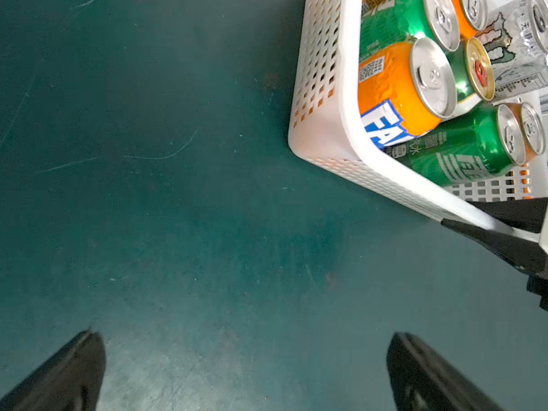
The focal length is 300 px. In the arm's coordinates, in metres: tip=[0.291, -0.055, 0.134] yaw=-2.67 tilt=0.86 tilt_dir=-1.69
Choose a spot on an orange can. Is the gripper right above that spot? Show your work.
Orange can: at (399, 95)
Where the gripper would land: (144, 300)
Offset right in the picture ≈ 0.138 m
Offset up in the picture ≈ 0.126 m
Picture right, in the arm's axes = (cos(yaw), sin(yaw)) = (cos(-2.67), sin(-2.67)) = (-0.891, -0.454)
Picture up, in the arm's axes = (-sin(yaw), cos(yaw)) = (0.454, -0.891)
Move = offset right × picture right + offset up × picture up = 0.138 × (-0.891, -0.454) + 0.126 × (0.454, -0.891) = (-0.066, -0.175) m
New position = tip + move = (0.291, -0.055) + (-0.066, -0.175) = (0.225, -0.230) m
Length of the move = √((-0.066)² + (-0.175)²) = 0.187 m
Lined up (within 0.02 m)? 0.187 ≥ 0.02, so no
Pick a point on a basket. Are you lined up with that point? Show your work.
Basket: at (347, 57)
Where the gripper would land: (144, 300)
Offset right in the picture ≈ 0.093 m
Offset up in the picture ≈ 0.141 m
Picture right, in the arm's axes = (cos(yaw), sin(yaw)) = (cos(-2.67), sin(-2.67)) = (-0.891, -0.454)
Picture up, in the arm's axes = (-sin(yaw), cos(yaw)) = (0.454, -0.891)
Move = offset right × picture right + offset up × picture up = 0.093 × (-0.891, -0.454) + 0.141 × (0.454, -0.891) = (-0.019, -0.168) m
New position = tip + move = (0.291, -0.055) + (-0.019, -0.168) = (0.272, -0.223) m
Length of the move = √((-0.019)² + (-0.168)²) = 0.169 m
Lined up (within 0.02 m)? 0.169 ≥ 0.02, so no
